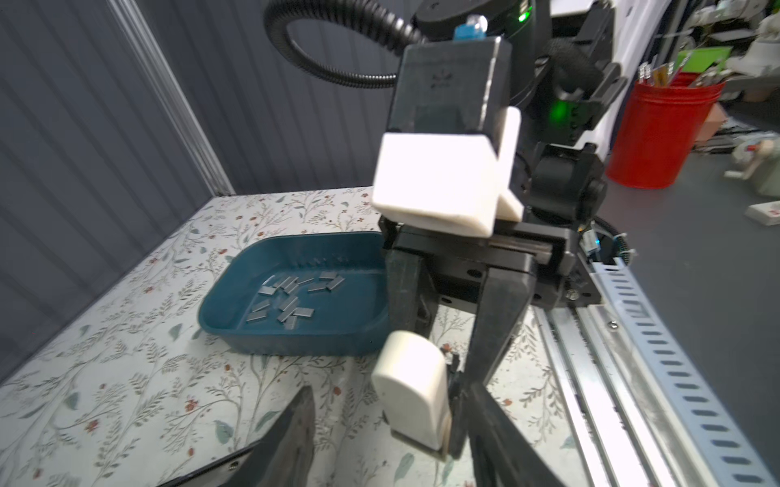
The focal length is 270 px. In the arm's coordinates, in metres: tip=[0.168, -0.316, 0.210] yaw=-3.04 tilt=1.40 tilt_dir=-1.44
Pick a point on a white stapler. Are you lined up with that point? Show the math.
White stapler: at (409, 396)
Where the gripper would land if lowered straight down: (388, 401)
Offset right in the image ≈ 0.008 m
Offset up in the image ≈ -0.001 m
Image right, in the arm's axes = (cos(yaw), sin(yaw)) = (cos(-3.04), sin(-3.04)) = (-0.995, -0.101)
Image up, in the arm's axes = (-sin(yaw), cos(yaw)) = (0.101, -0.995)
Move = offset right * image right + offset up * image up = 0.008 * (-0.995, -0.101) + (-0.001) * (0.101, -0.995) = (-0.008, 0.000) m
New position = tip + move = (0.168, -0.316) + (-0.008, 0.000) = (0.160, -0.316) m
Distance to move = sqrt((-0.008)^2 + 0.000^2) = 0.008 m
Lined up (within 0.02 m)? 0.008 < 0.02, so yes
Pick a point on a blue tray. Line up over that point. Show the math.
Blue tray: at (295, 337)
Where the gripper would land if lowered straight down: (388, 401)
Offset right in the image ≈ -0.124 m
Offset up in the image ≈ 0.135 m
Image right, in the arm's axes = (cos(yaw), sin(yaw)) = (cos(-3.04), sin(-3.04)) = (-0.995, -0.101)
Image up, in the arm's axes = (-sin(yaw), cos(yaw)) = (0.101, -0.995)
Move = offset right * image right + offset up * image up = -0.124 * (-0.995, -0.101) + 0.135 * (0.101, -0.995) = (0.137, -0.122) m
New position = tip + move = (0.168, -0.316) + (0.137, -0.122) = (0.305, -0.438) m
Distance to move = sqrt(0.137^2 + (-0.122)^2) = 0.183 m
Lined up to begin with (within 0.02 m)? 0.183 >= 0.02, so no
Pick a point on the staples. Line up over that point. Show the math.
Staples: at (291, 303)
Where the gripper would land if lowered straight down: (388, 401)
Offset right in the image ≈ -0.175 m
Offset up in the image ≈ 0.229 m
Image right, in the arm's axes = (cos(yaw), sin(yaw)) = (cos(-3.04), sin(-3.04)) = (-0.995, -0.101)
Image up, in the arm's axes = (-sin(yaw), cos(yaw)) = (0.101, -0.995)
Move = offset right * image right + offset up * image up = -0.175 * (-0.995, -0.101) + 0.229 * (0.101, -0.995) = (0.197, -0.210) m
New position = tip + move = (0.168, -0.316) + (0.197, -0.210) = (0.365, -0.526) m
Distance to move = sqrt(0.197^2 + (-0.210)^2) = 0.288 m
Lined up to begin with (within 0.02 m)? 0.288 >= 0.02, so no
